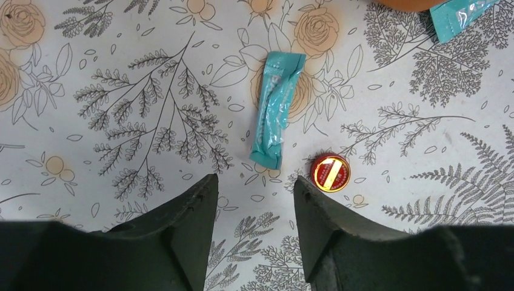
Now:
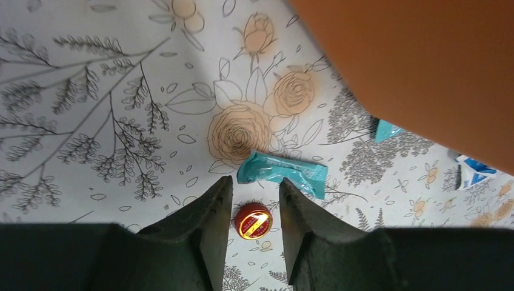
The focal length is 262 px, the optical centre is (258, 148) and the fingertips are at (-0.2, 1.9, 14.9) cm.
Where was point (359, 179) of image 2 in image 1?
[445, 96]
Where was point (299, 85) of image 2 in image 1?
[318, 21]
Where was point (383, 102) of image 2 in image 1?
out of view
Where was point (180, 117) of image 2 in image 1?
[225, 90]
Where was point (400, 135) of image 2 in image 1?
[480, 23]
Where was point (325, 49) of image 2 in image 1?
out of view
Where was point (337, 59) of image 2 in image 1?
out of view
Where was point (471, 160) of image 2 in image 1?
out of view
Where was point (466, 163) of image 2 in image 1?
out of view
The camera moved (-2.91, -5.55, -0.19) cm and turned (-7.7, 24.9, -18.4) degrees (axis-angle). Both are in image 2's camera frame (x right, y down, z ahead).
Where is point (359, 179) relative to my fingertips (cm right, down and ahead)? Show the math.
Match in image 1: (445, 96)
Lens distortion: small
Without the rotation = (445, 96) rotated by (7.7, -24.9, 18.4) degrees = (321, 107)
Disparity in y = 107 - 179 = -72 px
Pixels from centre = 107 - 148 = -41 px
Depth = (focal length × move down - pixels from centre × move ahead) / disparity = (262 × (-5.55) - (-41) × (-0.19)) / (-72) = (-1454.1 - 7.79) / (-72) = -1461.89 / (-72) = 20.3 cm
Right of the camera = (x - centre x) × depth / focal length = (359 - 258) × 20.3 / 262 = 7.8 cm
Down from the camera = (y - centre y) × depth / focal length = (179 - 148) × 20.3 / 262 = 2.4 cm
Offset = (right, down, depth) - fingertips = (7.8, 2.4, 20.3) - (-0.2, 1.9, 14.9) = (8.0, 0.5, 5.4) cm
Between the fingers? no
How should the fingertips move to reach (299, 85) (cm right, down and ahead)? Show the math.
Match in image 1: (318, 21)
Lens distortion: small
Without the rotation = (318, 21) rotated by (7.7, -24.9, 18.4) degrees = (249, -11)
Disparity in y = -11 - 85 = -96 px
Pixels from centre = -11 - 148 = -159 px
Depth = (focal length × move down - pixels from centre × move ahead) / disparity = (262 × (-5.55) - (-159) × (-0.19)) / (-96) = (-1454.1 - 30.21) / (-96) = -1484.31 / (-96) = 15.5 cm
Right of the camera = (x - centre x) × depth / focal length = (299 - 258) × 15.5 / 262 = 2.4 cm
Down from the camera = (y - centre y) × depth / focal length = (85 - 148) × 15.5 / 262 = -3.7 cm
Offset = (right, down, depth) - fingertips = (2.4, -3.7, 15.5) - (-0.2, 1.9, 14.9) = (2.6, -5.6, 0.6) cm
Between the fingers? no
